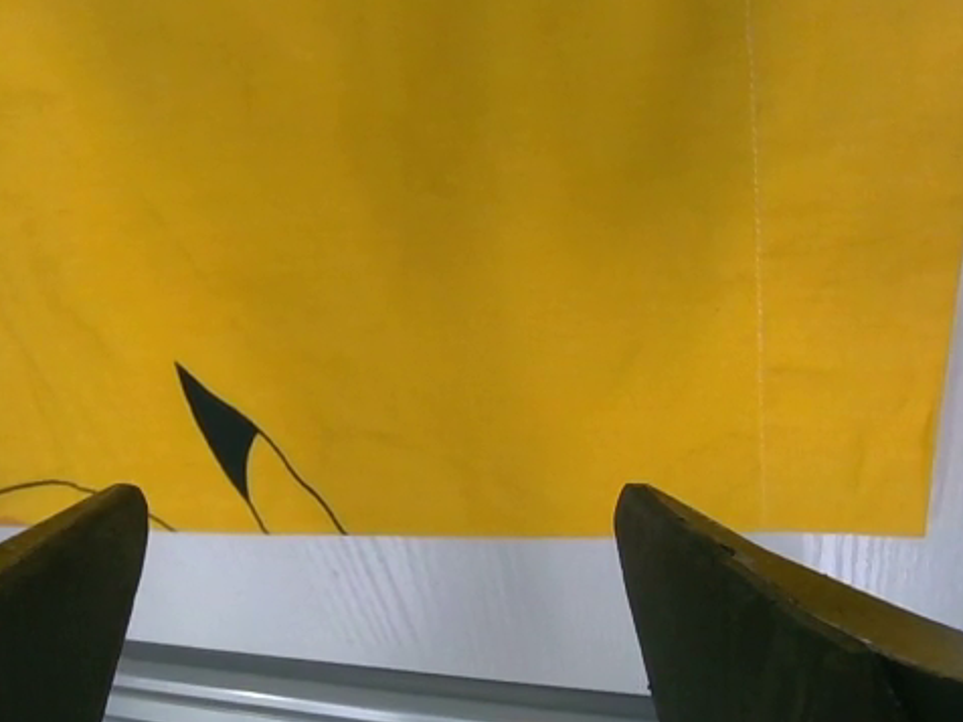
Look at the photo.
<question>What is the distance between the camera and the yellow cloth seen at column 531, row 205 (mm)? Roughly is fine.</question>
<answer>195 millimeters</answer>
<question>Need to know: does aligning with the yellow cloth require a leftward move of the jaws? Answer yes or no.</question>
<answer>no</answer>
